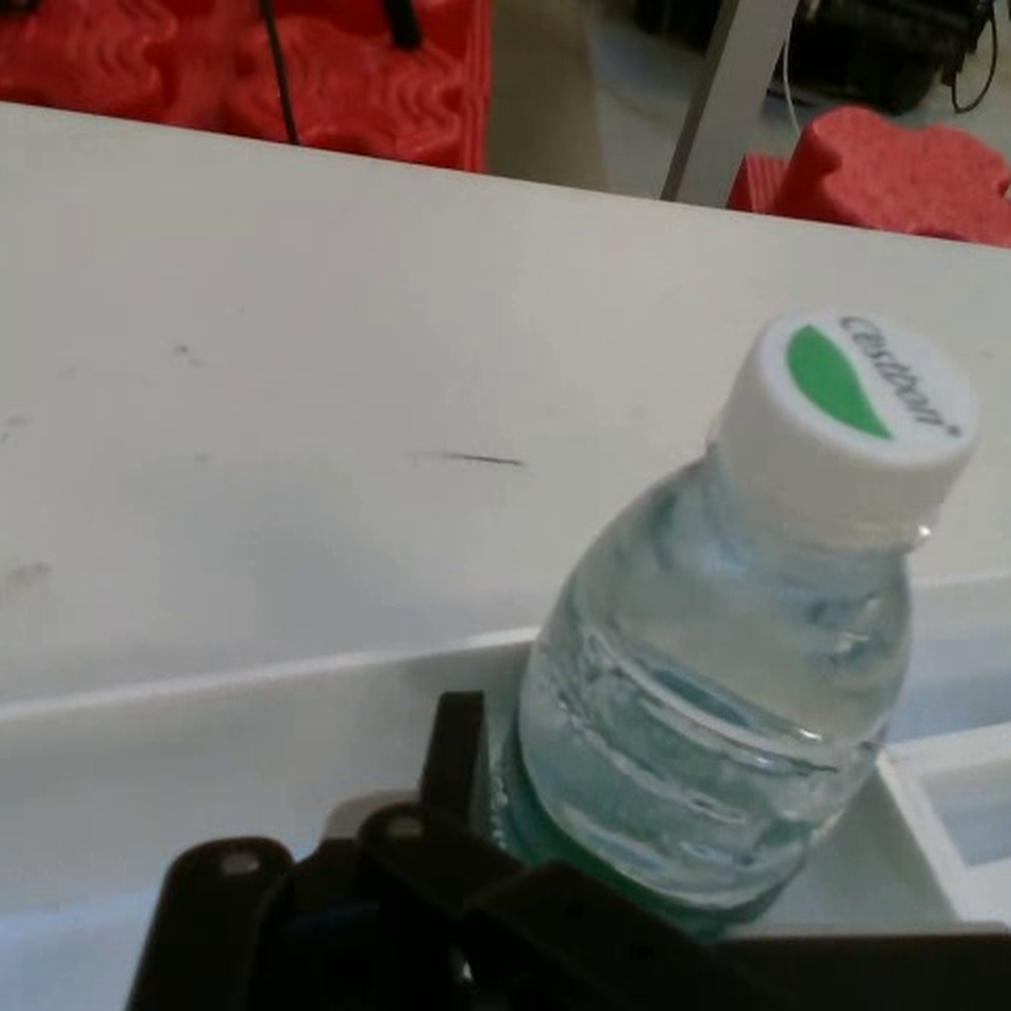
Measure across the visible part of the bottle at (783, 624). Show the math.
True size ≈ 5.2 cm
Opposite edges: (596, 540), (903, 679)
Apparent size = √((903 - 596)² + (679 - 540)²) = 337 px
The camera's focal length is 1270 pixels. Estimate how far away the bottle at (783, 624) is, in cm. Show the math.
Depth = focal length · true size / apparent size = 1270 · 5.2 / 337 = 19.6 cm
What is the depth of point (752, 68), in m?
1.076
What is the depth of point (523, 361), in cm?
45.2
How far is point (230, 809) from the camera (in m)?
0.280
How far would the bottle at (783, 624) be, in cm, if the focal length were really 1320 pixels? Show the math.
Depth = focal length · true size / apparent size = 1320 · 5.2 / 337 = 20.4 cm
